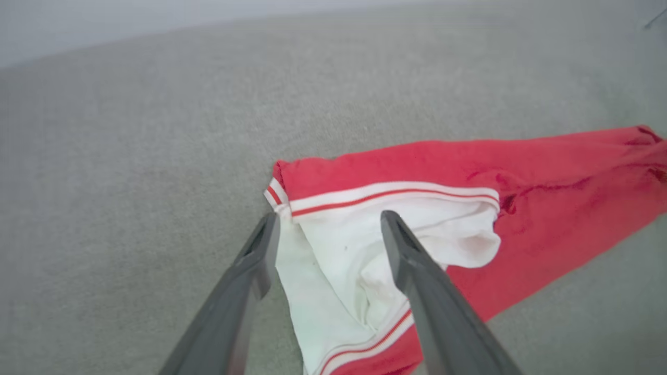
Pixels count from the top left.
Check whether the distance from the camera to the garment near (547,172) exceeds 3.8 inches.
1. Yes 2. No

1

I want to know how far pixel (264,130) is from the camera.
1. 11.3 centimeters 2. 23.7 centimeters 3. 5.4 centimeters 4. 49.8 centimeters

2

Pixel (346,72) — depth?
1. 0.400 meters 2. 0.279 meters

2

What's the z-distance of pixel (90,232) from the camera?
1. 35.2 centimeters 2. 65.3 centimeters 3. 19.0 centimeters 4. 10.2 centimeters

3

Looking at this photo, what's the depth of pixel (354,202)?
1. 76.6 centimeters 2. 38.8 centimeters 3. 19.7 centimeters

3

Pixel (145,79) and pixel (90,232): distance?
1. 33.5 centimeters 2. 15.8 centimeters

2

